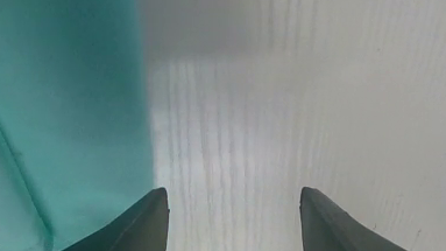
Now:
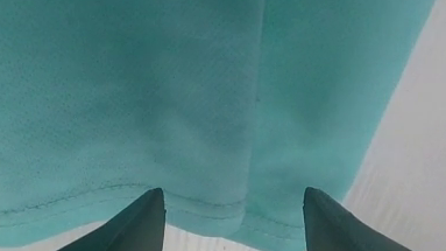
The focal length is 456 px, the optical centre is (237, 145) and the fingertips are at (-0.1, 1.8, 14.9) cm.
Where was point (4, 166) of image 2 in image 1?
out of view
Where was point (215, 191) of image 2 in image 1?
[6, 244]
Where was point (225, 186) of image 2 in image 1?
[12, 238]
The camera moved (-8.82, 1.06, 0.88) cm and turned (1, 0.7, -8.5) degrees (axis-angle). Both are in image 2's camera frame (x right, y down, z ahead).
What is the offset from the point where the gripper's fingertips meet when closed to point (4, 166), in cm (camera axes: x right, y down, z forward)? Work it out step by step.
In image 1: out of view, so can't triangulate
Depth ≈ 14.7 cm
Right of the camera = (x − centre x) × depth ÷ focal length = (4 − 237) × 14.7 ÷ 456 = -7.5 cm
Down from the camera = (y − centre y) × depth ÷ focal length = (166 − 145) × 14.7 ÷ 456 = 0.7 cm
From the fingertips = (right, down, depth) − fingertips = (-7.5, 0.7, 14.7) − (-0.1, 1.8, 14.9) = (-7.4, -1.1, -0.2) cm
Is that point where the fingertips would close? no
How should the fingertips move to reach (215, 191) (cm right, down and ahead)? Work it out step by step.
In image 1: (6, 244)
Lens distortion: small
Without the rotation = (6, 244) rotated by (-1, -0.7, 8.5) degrees = (-15, 217)
Parallax in x = -15 − 215 = -230 px
Pixels from centre = -15 − 237 = -252 px
Depth = (focal length × move right − pixels from centre × move ahead) ÷ parallax = (456 × (-8.82) − (-252) × 0.88) ÷ (-230) = (-4021.92 − (-221.76)) ÷ (-230) = -3800.16 ÷ (-230) = 16.5 cm
Right of the camera = (x − centre x) × depth ÷ focal length = (215 − 237) × 16.5 ÷ 456 = -0.8 cm
Down from the camera = (y − centre y) × depth ÷ focal length = (191 − 145) × 16.5 ÷ 456 = 1.7 cm
From the fingertips = (right, down, depth) − fingertips = (-0.8, 1.7, 16.5) − (-0.1, 1.8, 14.9) = (-0.7, -0.1, 1.6) cm
Is that point where the fingertips would close? maybe
